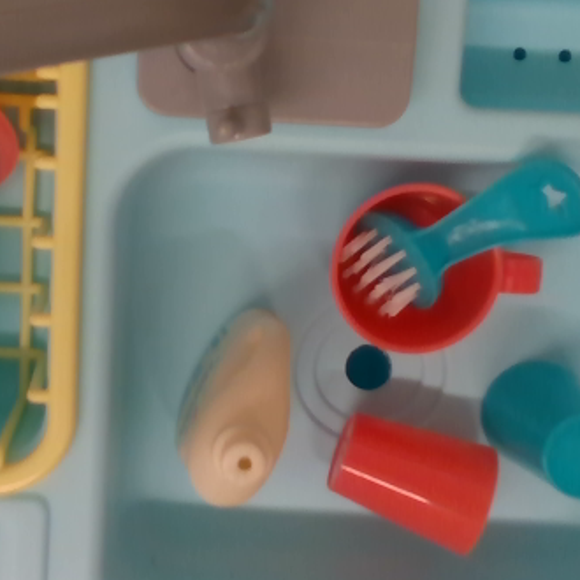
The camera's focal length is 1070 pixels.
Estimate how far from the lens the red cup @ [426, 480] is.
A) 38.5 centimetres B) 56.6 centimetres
A)
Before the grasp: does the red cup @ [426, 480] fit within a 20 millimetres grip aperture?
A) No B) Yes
A)
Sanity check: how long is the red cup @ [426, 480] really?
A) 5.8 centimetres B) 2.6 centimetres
A)
